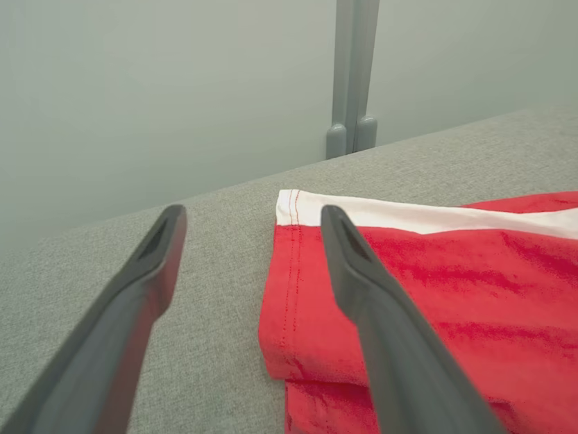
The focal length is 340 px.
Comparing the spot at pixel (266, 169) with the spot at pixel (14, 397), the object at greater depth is the spot at pixel (266, 169).
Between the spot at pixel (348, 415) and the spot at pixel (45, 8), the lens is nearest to the spot at pixel (348, 415).
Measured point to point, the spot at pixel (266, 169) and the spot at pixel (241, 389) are 0.495 metres apart.
